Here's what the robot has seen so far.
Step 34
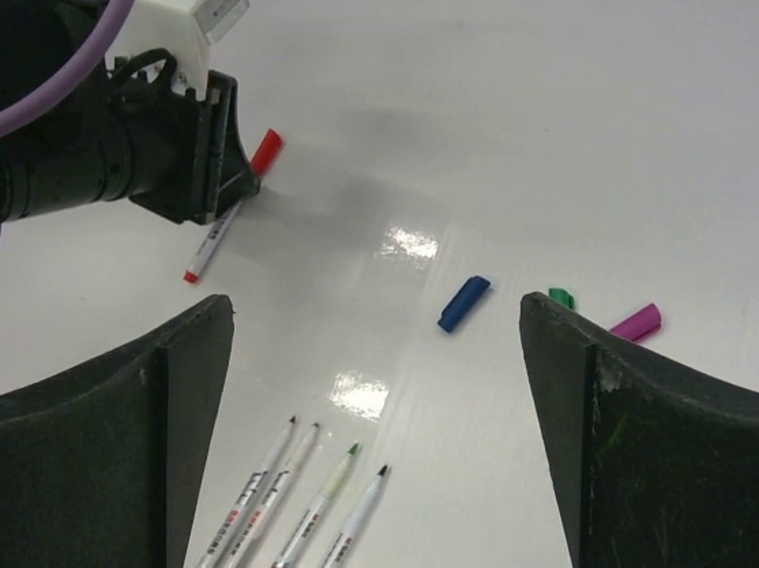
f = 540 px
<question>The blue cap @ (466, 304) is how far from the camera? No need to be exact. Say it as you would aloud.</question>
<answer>thirty-four centimetres</answer>
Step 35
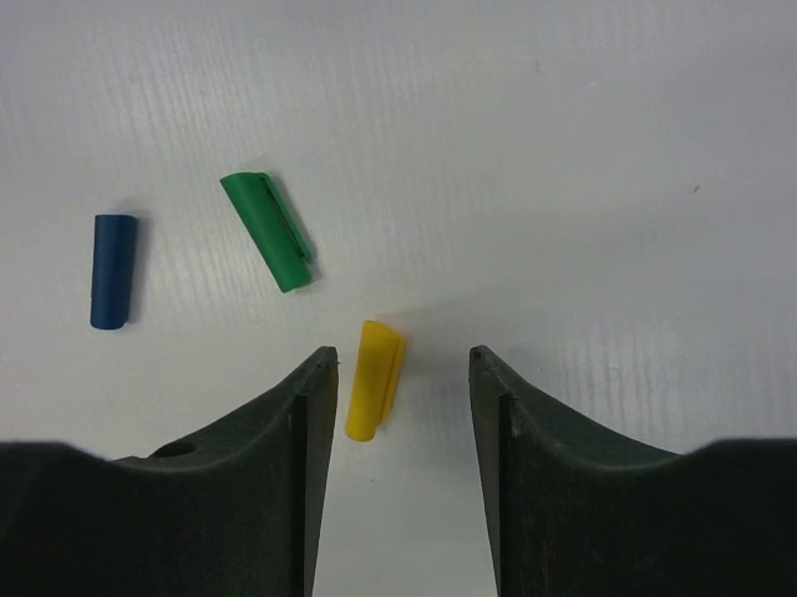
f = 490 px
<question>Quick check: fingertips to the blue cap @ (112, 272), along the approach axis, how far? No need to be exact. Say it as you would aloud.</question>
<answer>three centimetres</answer>
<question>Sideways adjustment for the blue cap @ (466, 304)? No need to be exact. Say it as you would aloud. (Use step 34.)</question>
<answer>six centimetres to the right</answer>
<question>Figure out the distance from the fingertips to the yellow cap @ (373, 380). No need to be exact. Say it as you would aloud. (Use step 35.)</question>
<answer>two centimetres</answer>
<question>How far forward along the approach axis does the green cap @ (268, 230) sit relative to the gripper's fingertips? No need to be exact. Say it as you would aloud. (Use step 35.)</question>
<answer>four centimetres</answer>
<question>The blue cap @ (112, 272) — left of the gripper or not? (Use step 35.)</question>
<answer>yes</answer>
